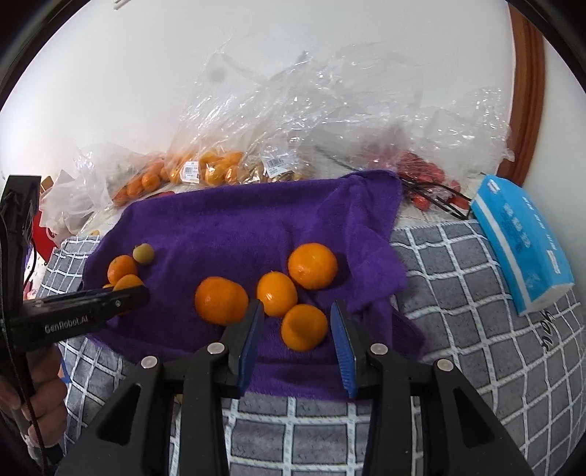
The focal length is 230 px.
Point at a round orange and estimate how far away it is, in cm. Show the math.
Position in the image: (312, 265)
Edges: (293, 251), (333, 281)
Size in the image = sqrt((333 - 293)**2 + (281 - 251)**2) = 50 px
Real size ~ 4.1 cm
Distance = focal length * real size / size in the image = 230 * 4.1 / 50 = 18.9 cm
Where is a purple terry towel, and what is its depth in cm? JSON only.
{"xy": [238, 233], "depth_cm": 25.1}
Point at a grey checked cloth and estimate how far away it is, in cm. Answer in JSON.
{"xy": [456, 298], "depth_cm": 16.7}
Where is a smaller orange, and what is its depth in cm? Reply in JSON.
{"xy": [304, 326], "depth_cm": 14.4}
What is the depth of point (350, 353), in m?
0.077
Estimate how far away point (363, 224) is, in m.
0.198
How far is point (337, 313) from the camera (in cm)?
10.4
